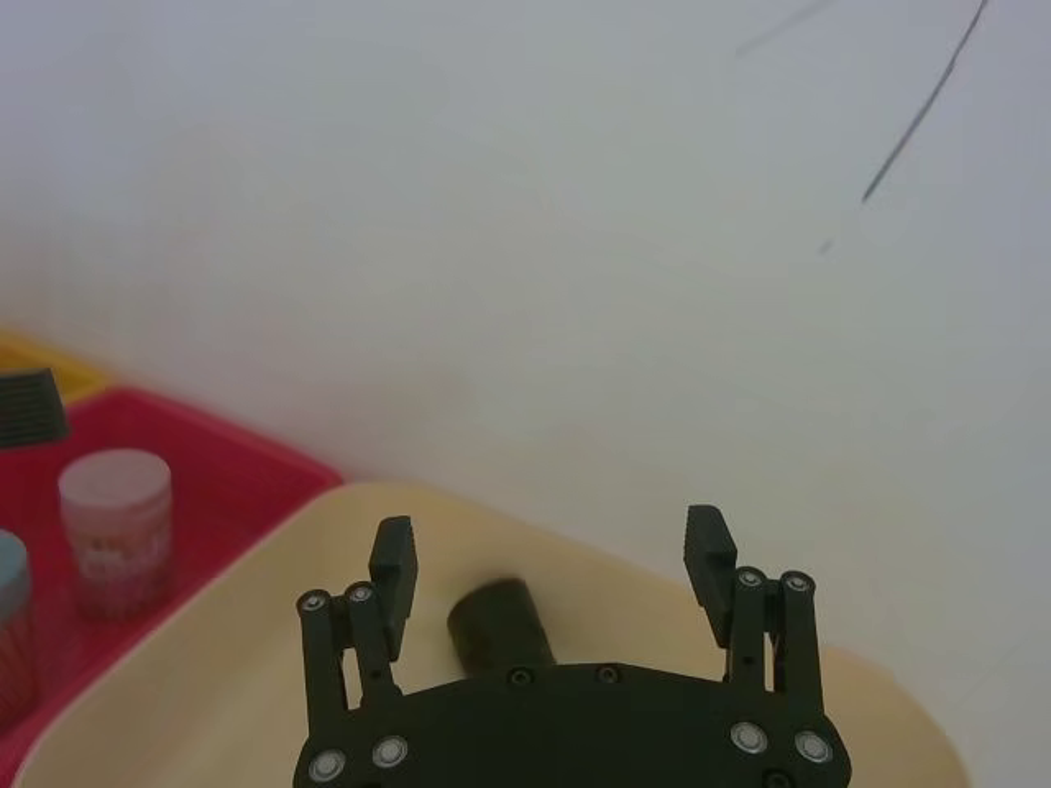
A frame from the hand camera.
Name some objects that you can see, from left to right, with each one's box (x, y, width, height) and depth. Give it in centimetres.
red tray: [0, 389, 342, 397]; 41.3 cm
yellow tray: [0, 330, 108, 74]; 42.5 cm
yellow tray: [15, 484, 952, 304]; 31.1 cm
pink plastic jar: [59, 450, 112, 169]; 31.3 cm

